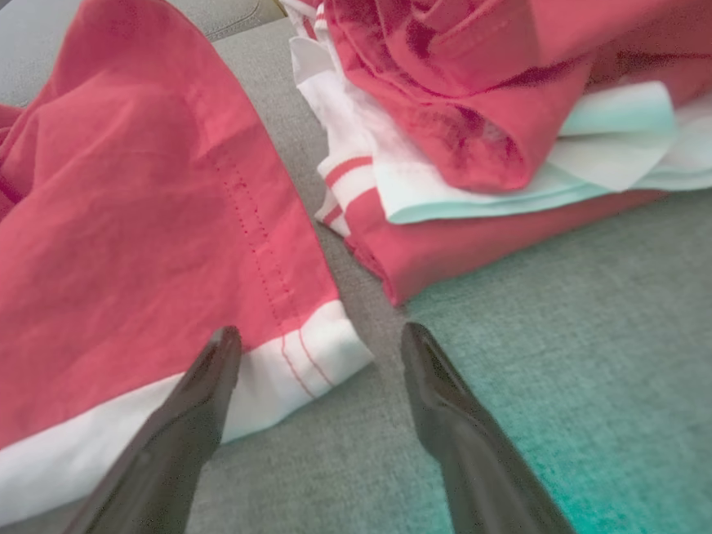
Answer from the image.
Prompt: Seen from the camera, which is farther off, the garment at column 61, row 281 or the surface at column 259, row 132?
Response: The surface at column 259, row 132.

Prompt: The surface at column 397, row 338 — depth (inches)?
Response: 4.1 inches.

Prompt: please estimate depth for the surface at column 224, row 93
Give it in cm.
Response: 12.2 centimeters.

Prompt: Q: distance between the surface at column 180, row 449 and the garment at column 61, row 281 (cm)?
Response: 6.0 centimeters.

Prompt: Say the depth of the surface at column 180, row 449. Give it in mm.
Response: 67 millimeters.

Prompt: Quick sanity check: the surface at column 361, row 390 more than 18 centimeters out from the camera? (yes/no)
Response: No.

